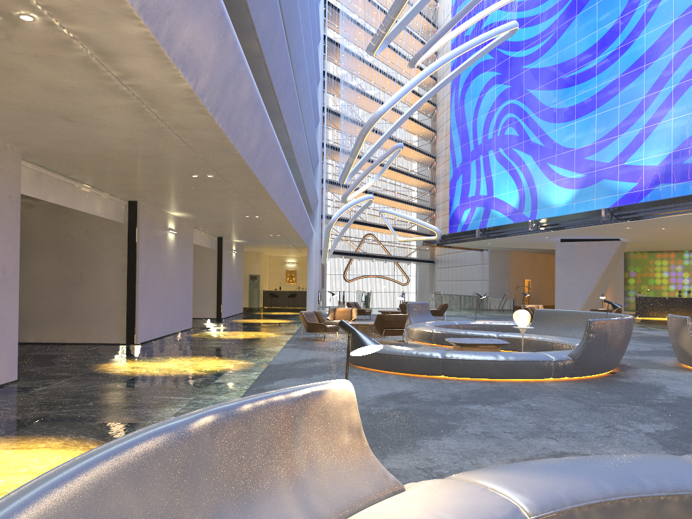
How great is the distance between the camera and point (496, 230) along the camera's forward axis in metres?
32.1

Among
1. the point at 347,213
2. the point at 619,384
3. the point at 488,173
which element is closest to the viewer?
the point at 619,384

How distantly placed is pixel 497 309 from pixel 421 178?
19328 millimetres

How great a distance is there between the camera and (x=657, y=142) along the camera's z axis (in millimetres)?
23861

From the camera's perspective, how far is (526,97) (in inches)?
1270

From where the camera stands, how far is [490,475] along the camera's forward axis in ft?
11.1

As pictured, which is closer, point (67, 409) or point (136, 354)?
point (67, 409)

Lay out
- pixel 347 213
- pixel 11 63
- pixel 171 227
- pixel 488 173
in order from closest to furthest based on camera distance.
pixel 11 63 → pixel 171 227 → pixel 488 173 → pixel 347 213

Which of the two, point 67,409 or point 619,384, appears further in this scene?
point 619,384

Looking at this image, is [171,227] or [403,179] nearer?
[171,227]

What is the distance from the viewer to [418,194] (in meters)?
56.3

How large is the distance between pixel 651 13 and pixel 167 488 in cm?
2815

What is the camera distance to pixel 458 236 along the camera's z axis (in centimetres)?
3597

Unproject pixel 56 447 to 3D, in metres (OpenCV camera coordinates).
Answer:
(-2.61, 1.51, 5.40)

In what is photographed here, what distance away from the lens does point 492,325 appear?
18.3 m

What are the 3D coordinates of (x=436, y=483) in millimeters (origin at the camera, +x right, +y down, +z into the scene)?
(494, 1106, 3253)

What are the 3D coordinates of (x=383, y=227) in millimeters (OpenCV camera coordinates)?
(3173, -4448, 50675)

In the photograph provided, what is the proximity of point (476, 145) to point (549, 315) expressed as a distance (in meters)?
25.4

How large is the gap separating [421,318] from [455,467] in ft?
43.0

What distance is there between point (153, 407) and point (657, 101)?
23.9 meters

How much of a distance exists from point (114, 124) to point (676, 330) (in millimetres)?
10306

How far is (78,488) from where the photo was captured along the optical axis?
1.58 metres

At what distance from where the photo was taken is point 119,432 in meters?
5.93
